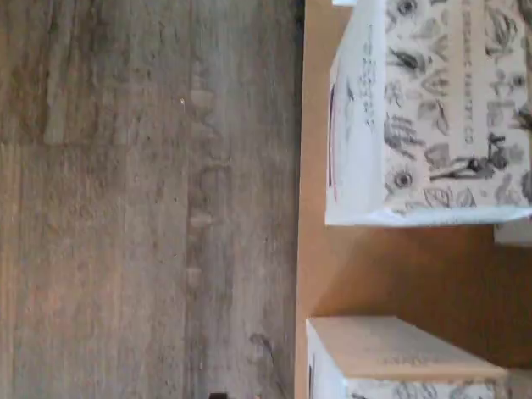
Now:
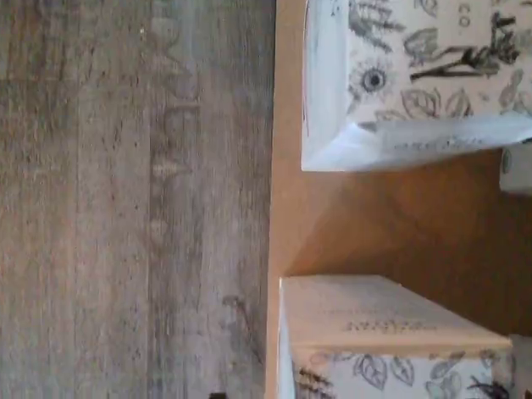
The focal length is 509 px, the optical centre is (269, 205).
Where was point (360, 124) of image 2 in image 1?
[394, 210]
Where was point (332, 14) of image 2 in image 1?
[366, 123]
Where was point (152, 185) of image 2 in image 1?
[188, 236]
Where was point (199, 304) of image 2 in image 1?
[229, 342]
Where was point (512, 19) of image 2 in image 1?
[503, 138]
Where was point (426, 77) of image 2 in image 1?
[441, 178]
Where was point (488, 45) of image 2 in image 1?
[486, 156]
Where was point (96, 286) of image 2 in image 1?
[137, 326]
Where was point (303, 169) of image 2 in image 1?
[327, 224]
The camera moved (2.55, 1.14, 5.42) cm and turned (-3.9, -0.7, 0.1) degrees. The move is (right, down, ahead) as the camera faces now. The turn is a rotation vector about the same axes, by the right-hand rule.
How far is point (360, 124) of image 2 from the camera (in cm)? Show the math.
In image 1: (394, 210)
Lens distortion: small
Without the rotation = (394, 210) rotated by (3.9, 0.7, -0.1) degrees = (401, 175)
Shift in y = 175 - 124 = 51 px
Pixels from centre = 175 - 205 = -30 px
Depth = (focal length * move down - pixels from centre * move ahead) / shift = (509 * 1.14 - (-30) * 5.42) / 51 = (580.26 - (-162.6)) / 51 = 742.86 / 51 = 14.6 cm
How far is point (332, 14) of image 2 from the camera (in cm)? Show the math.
In image 1: (366, 123)
Lens distortion: small
Without the rotation = (366, 123) rotated by (3.9, 0.7, -0.1) degrees = (374, 87)
Shift in y = 87 - 14 = 73 px
Pixels from centre = 87 - 205 = -118 px
Depth = (focal length * move down - pixels from centre * move ahead) / shift = (509 * 1.14 - (-118) * 5.42) / 73 = (580.26 - (-639.56)) / 73 = 1219.82 / 73 = 16.7 cm
